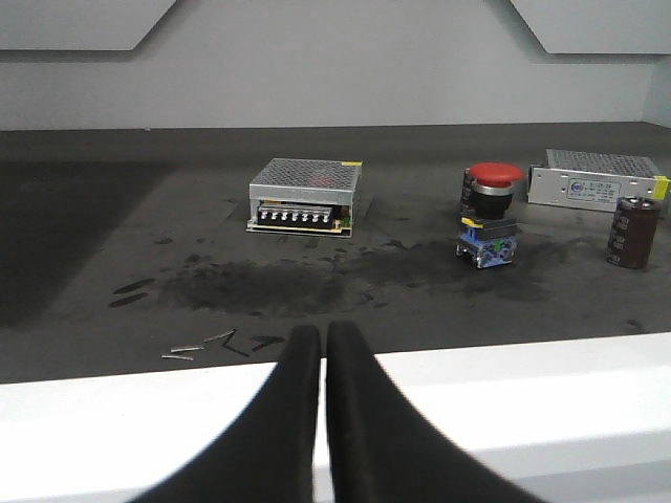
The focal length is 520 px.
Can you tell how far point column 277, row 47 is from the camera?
35.6 inches
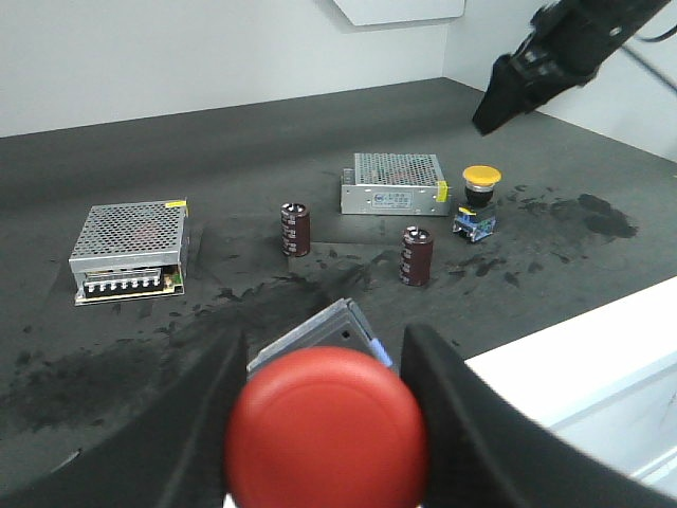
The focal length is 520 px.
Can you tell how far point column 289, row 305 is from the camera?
19.1 inches
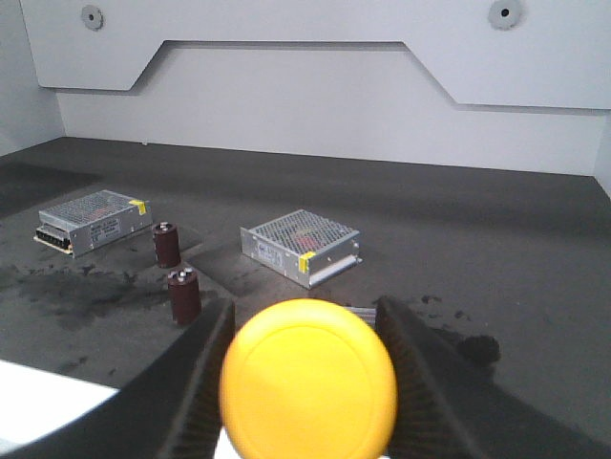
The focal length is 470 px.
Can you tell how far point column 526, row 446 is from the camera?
2.4 inches
